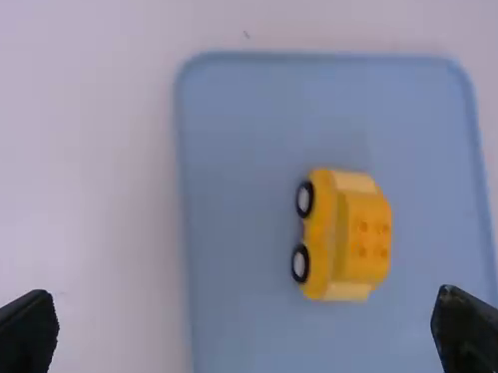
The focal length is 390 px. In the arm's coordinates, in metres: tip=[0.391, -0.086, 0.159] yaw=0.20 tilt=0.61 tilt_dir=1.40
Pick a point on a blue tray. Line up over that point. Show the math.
Blue tray: pixel (245, 123)
Where the gripper would land: (177, 244)
Error right in the picture ≈ 0.050 m
Error up in the picture ≈ 0.091 m
Picture right, in the arm's axes = (cos(yaw), sin(yaw)) = (cos(0.20), sin(0.20)) = (0.980, 0.199)
Picture up, in the arm's axes = (-sin(yaw), cos(yaw)) = (-0.199, 0.980)
Move = error right × picture right + error up × picture up = 0.050 × (0.980, 0.199) + 0.091 × (-0.199, 0.980) = (0.031, 0.099) m
New position = tip + move = (0.391, -0.086) + (0.031, 0.099) = (0.422, 0.013) m
Length of the move = √(0.031² + 0.099²) = 0.104 m
Lined up to begin with (within 0.02 m)? 0.104 ≥ 0.02, so no
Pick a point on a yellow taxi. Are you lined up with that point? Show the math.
Yellow taxi: pixel (351, 237)
Where the gripper would land: (177, 244)
Error right in the picture ≈ 0.106 m
Error up in the picture ≈ 0.005 m
Picture right, in the arm's axes = (cos(yaw), sin(yaw)) = (cos(0.20), sin(0.20)) = (0.980, 0.199)
Picture up, in the arm's axes = (-sin(yaw), cos(yaw)) = (-0.199, 0.980)
Move = error right × picture right + error up × picture up = 0.106 × (0.980, 0.199) + 0.005 × (-0.199, 0.980) = (0.103, 0.026) m
New position = tip + move = (0.391, -0.086) + (0.103, 0.026) = (0.494, -0.060) m
Length of the move = √(0.103² + 0.026²) = 0.106 m
Lined up (within 0.02 m)? 0.106 ≥ 0.02, so no
